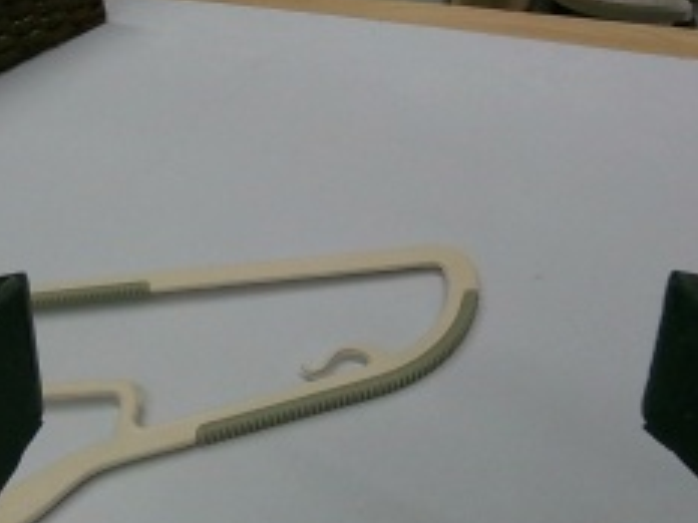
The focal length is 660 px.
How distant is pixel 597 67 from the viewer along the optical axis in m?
0.403

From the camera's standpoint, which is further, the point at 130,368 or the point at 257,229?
the point at 257,229

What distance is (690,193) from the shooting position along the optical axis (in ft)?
0.996

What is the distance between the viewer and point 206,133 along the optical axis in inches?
14.89

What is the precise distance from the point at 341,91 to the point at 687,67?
0.651 ft

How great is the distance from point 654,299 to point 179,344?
0.181 m

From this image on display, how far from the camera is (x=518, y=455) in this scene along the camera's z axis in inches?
8.23

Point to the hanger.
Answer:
[248, 347]

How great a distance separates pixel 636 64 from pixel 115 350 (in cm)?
33.6

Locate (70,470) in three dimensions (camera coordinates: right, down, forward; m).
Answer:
(-0.091, 0.069, 0.207)

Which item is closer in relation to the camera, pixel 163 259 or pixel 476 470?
pixel 476 470

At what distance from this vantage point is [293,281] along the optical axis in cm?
27.7

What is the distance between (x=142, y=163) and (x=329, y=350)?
7.05 inches

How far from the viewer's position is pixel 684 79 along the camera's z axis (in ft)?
1.257

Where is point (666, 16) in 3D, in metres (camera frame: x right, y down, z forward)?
(0.788, -0.615, 1.710)

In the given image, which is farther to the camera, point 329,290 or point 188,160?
point 188,160

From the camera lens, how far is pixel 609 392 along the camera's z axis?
8.89 inches

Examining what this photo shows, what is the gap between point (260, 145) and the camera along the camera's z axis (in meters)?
0.364
